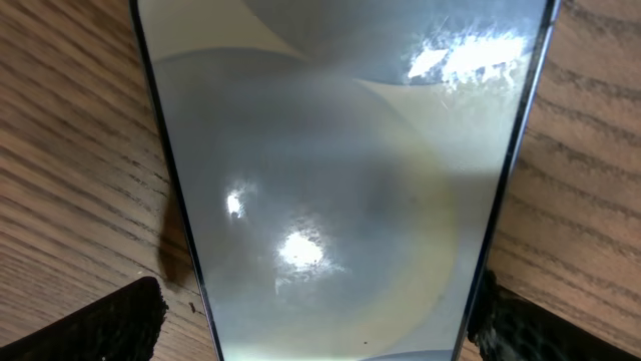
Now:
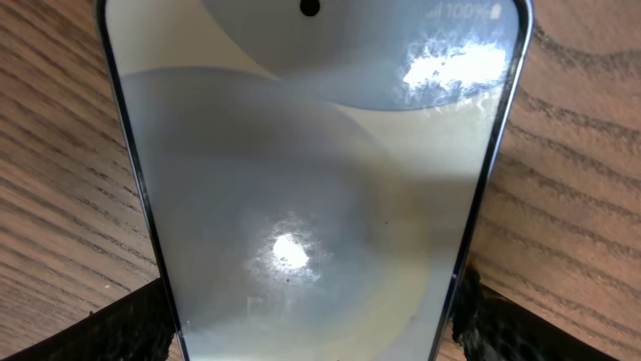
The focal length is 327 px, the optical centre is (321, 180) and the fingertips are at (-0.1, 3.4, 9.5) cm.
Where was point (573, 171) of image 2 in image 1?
[604, 144]
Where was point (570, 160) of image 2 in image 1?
[601, 133]
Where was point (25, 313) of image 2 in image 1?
[63, 299]
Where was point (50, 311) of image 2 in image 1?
[85, 297]
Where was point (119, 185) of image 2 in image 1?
[150, 171]
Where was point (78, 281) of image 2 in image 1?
[112, 268]
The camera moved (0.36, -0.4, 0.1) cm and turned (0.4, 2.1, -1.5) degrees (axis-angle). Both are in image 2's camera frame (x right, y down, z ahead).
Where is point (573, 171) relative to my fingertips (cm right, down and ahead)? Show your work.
Match in image 1: (604, 144)
Lens distortion: small
With the camera's turn undone = (604, 144) rotated by (-0.4, -2.1, 1.5) degrees = (584, 154)
Disparity in y = 154 - 171 = -17 px
Pixels from centre = 154 - 180 = -26 px
Depth = (focal length × move down - pixels from centre × move ahead) / disparity = (327 × (-0.4) - (-26) × 0.1) / (-17) = (-130.8 - (-2.6)) / (-17) = -128.2 / (-17) = 7.5 cm
Right of the camera = (x - centre x) × depth / focal length = (573 - 321) × 7.5 / 327 = 5.8 cm
Down from the camera = (y - centre y) × depth / focal length = (171 - 180) × 7.5 / 327 = -0.2 cm
From the fingertips = (right, down, depth) - fingertips = (5.8, -0.2, 7.5) - (-0.1, 3.4, 9.5) = (5.9, -3.6, -2.0) cm
Between the fingers? no
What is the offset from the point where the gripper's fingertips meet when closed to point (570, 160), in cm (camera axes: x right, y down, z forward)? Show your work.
Match in image 1: (601, 133)
Lens distortion: small
With the camera's turn undone = (601, 133) rotated by (-0.4, -2.1, 1.5) degrees = (582, 144)
Disparity in y = 144 - 160 = -16 px
Pixels from centre = 144 - 180 = -36 px
Depth = (focal length × move down - pixels from centre × move ahead) / disparity = (327 × (-0.4) - (-36) × 0.1) / (-16) = (-130.8 - (-3.6)) / (-16) = -127.2 / (-16) = 8.0 cm
Right of the camera = (x - centre x) × depth / focal length = (570 - 321) × 8.0 / 327 = 6.1 cm
Down from the camera = (y - centre y) × depth / focal length = (160 - 180) × 8.0 / 327 = -0.5 cm
From the fingertips = (right, down, depth) - fingertips = (6.1, -0.5, 8.0) - (-0.1, 3.4, 9.5) = (6.2, -3.9, -1.5) cm
Between the fingers? no
